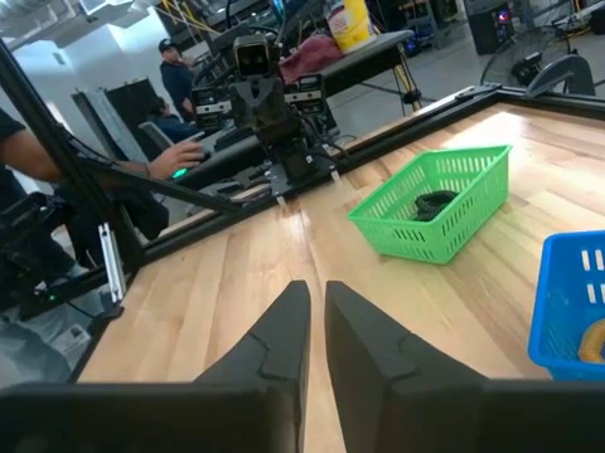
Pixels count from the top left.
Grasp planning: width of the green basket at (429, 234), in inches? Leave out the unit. 6.7
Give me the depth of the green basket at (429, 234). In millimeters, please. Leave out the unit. 366
